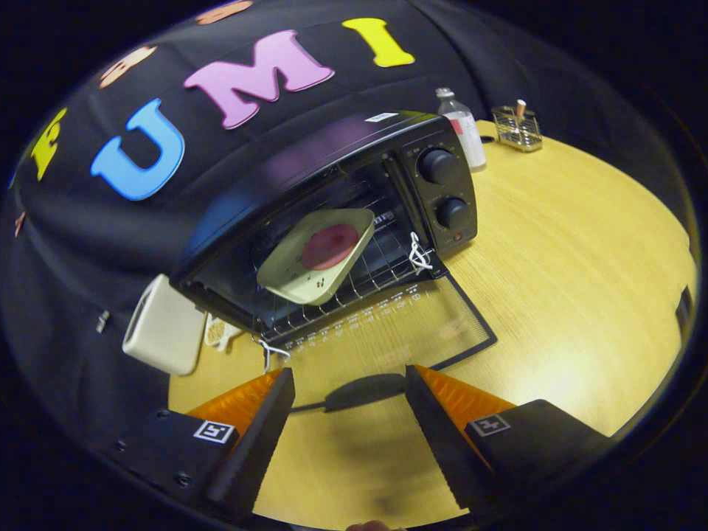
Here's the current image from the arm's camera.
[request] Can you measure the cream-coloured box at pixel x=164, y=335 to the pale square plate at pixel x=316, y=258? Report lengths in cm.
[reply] approx. 37.3 cm
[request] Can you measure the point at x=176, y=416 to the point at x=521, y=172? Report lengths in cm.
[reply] approx. 54.6 cm
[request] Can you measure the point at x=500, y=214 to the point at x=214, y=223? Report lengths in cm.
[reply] approx. 38.2 cm
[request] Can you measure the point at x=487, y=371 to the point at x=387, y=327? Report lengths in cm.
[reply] approx. 13.3 cm
